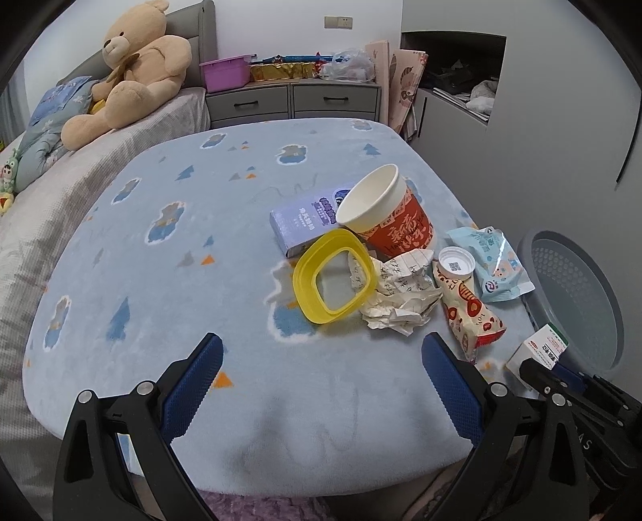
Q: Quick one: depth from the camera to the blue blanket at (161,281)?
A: It's 227 mm away.
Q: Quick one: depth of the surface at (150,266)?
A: It's 240 mm away.
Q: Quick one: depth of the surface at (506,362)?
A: It's 175 mm away.
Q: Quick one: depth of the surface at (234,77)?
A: It's 896 mm away.
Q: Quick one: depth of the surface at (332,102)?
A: It's 1074 mm away.
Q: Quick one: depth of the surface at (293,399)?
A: It's 165 mm away.
